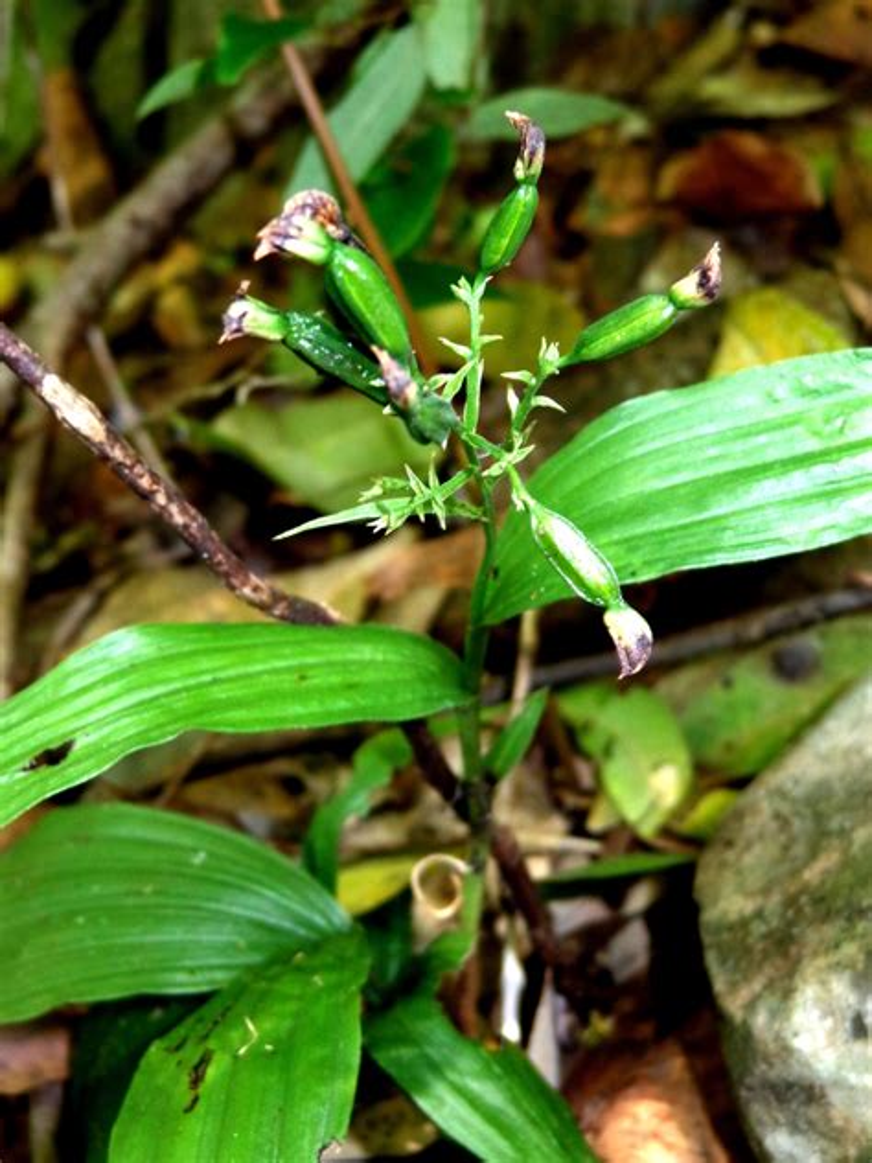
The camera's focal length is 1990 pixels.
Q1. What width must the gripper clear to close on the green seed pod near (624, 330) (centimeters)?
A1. Roughly 0.6 centimetres

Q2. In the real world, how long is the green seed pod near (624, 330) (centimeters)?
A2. Roughly 1.8 centimetres

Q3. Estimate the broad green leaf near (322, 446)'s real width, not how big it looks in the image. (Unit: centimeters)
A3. Roughly 2.7 centimetres

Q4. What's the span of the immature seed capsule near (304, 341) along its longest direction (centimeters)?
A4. Roughly 2.5 centimetres

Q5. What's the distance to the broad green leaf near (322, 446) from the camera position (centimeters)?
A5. Roughly 48.6 centimetres

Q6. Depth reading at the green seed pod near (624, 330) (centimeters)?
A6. Roughly 28.1 centimetres

